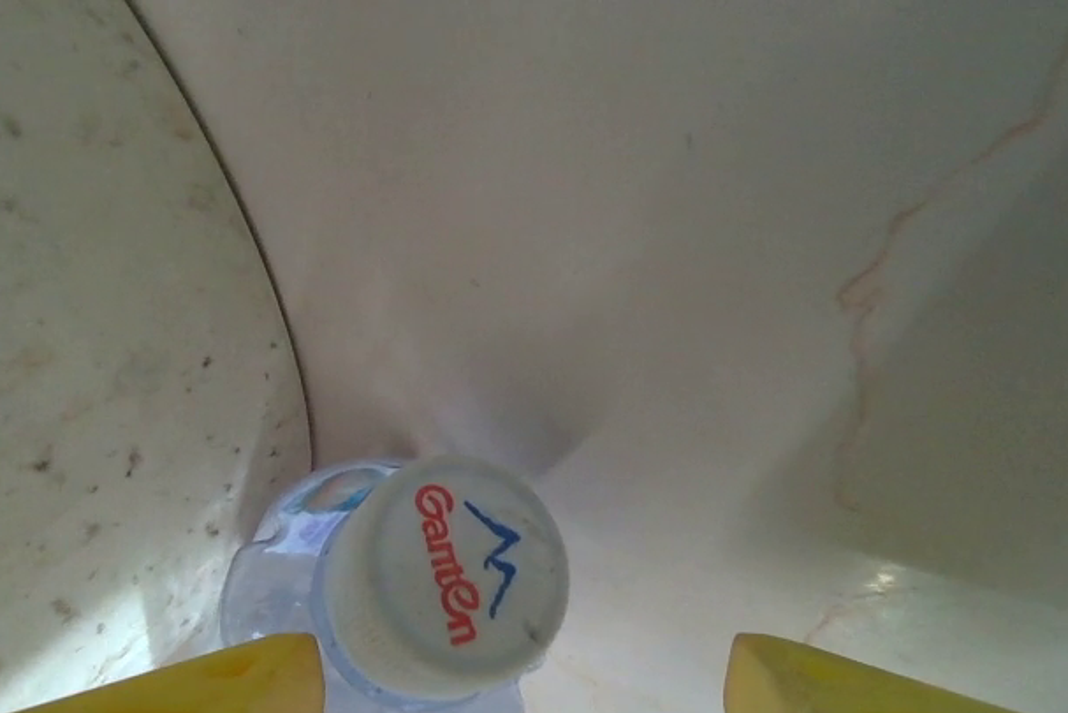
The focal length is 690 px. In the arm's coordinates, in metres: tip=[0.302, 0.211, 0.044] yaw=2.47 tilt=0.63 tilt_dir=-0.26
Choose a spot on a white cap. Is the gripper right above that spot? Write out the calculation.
White cap: pixel (458, 571)
Spot straight below the gripper: (626, 533)
Gap right in the picture ≈ -0.010 m
Gap up in the picture ≈ 0.015 m, after correcting for the viewing angle (in raw pixels, the point is below the landing spot)
Picture right, in the arm's axes = (cos(yaw), sin(yaw)) = (cos(2.47), sin(2.47)) = (-0.783, 0.622)
Picture up, in the arm's axes = (-sin(yaw), cos(yaw)) = (-0.622, -0.783)
Move = gap right · picture right + gap up · picture up = -0.010 · (-0.783, 0.622) + 0.015 · (-0.622, -0.783) = (-0.001, -0.018) m
Goal = tip + move = (0.302, 0.211) + (-0.001, -0.018) = (0.301, 0.193) m
Distance to move = √((-0.001)² + (-0.018)²) = 0.018 m
Lined up (within 0.02 m)? 0.018 < 0.02, so yes
